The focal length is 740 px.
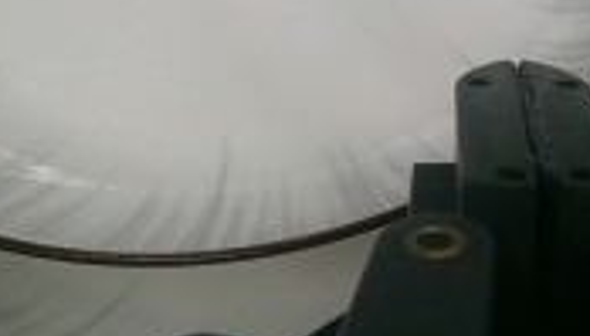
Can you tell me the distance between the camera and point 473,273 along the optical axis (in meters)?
0.066

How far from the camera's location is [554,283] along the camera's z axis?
7.6cm

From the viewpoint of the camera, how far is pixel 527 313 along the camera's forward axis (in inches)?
3.11

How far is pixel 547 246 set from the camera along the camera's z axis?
76 millimetres

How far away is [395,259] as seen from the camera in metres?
0.070
